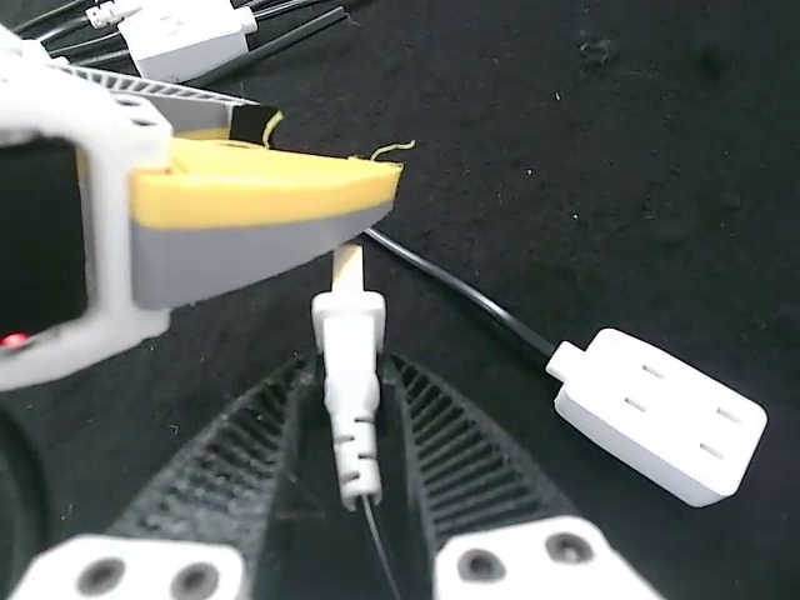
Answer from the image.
Between the white two-prong plug at [348, 344] and the white outlet socket at [661, 414], what's the distance? Tell me briefly. About 3.6 inches.
Teleop here, how wide is the white outlet socket at [661, 414] so I can set the jaws? Tell me briefly. Best guess: 1.3 inches.
Depth to the white outlet socket at [661, 414], please. Tell me briefly. Roughly 6.0 inches from the viewpoint.
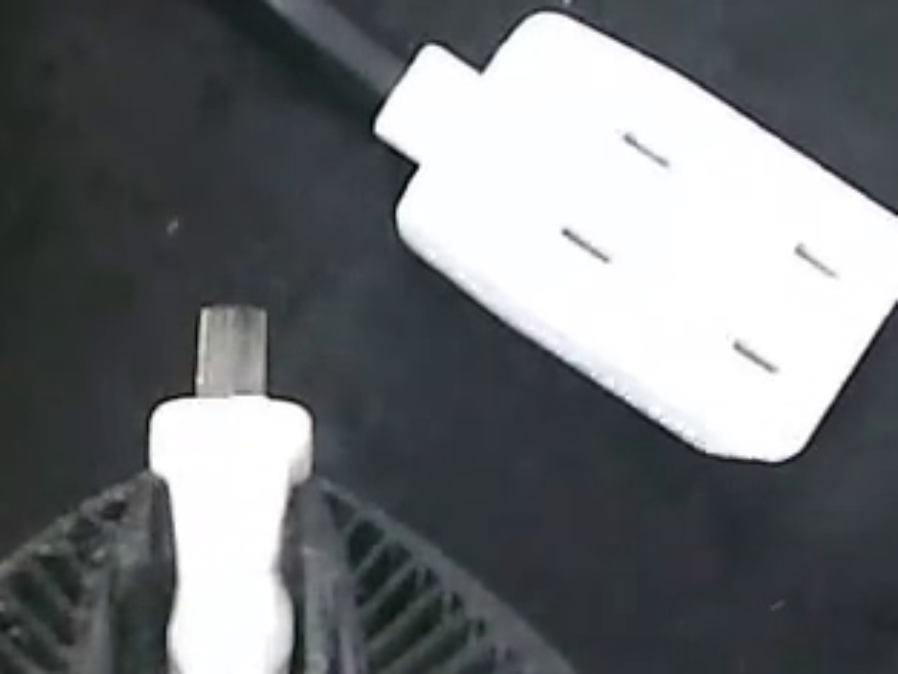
Between the white two-prong plug at [225, 549] and the white extension socket at [661, 233], what's the distance? Tell me briefly. About 2.2 inches.
Teleop here, how wide is the white extension socket at [661, 233] so I can set the jaws? Tell me briefly. Best guess: 1.2 inches.
Depth to the white extension socket at [661, 233], please. Tell me briefly. Roughly 5.3 inches from the viewpoint.
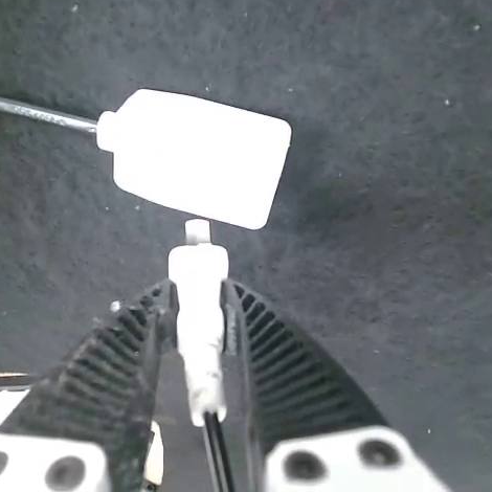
Between the white outlet socket at [197, 158] and the white two-prong plug at [197, 264], what's the distance? Tell me briefly. About 1.2 inches.
Depth to the white outlet socket at [197, 158], please. Tell me briefly. Roughly 5.3 inches from the viewpoint.
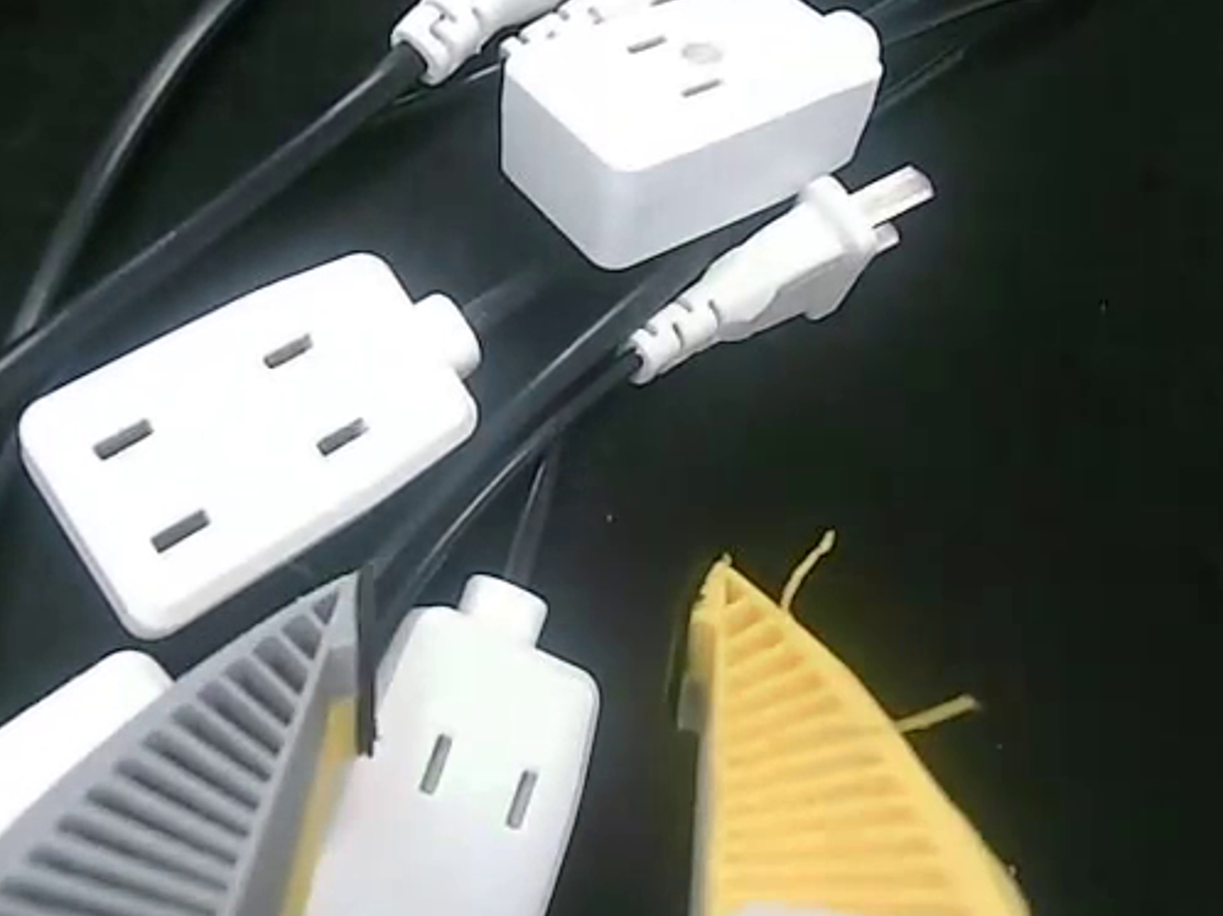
Between the boxy socket at [693, 97] and the wider socket at [254, 428], what's the distance? Tell me briefly. About 2.8 inches.
Depth to the loose plug at [784, 271], please. Tell me briefly. Roughly 6.3 inches from the viewpoint.
